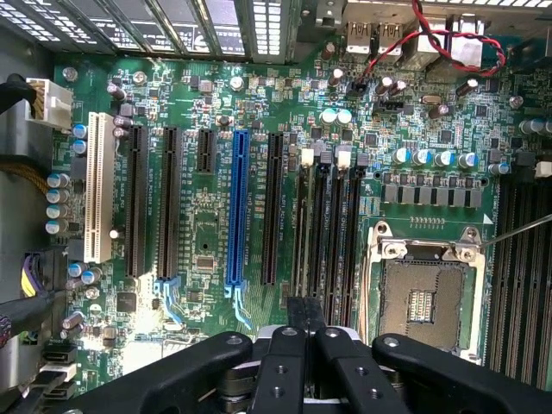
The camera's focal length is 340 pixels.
Between the motherboard seen at [207, 103] and the ram seen at [300, 241], what's the distance? I need it in cm.
9.9
So how far away from us is the motherboard seen at [207, 103] in this picture? I need it in cm.
20.1
depth check: the ram seen at [300, 241] vs the point at [187, 356], which is farther
ram seen at [300, 241]
Which is at a greater distance from the camera, the point at [239, 373] or the point at [266, 148]?
point at [266, 148]
In this picture, how far from the camera is the point at [273, 107]? I need it in cm.
20.2
What depth does the camera see the point at [272, 208] at? I need it in cm.
20.2
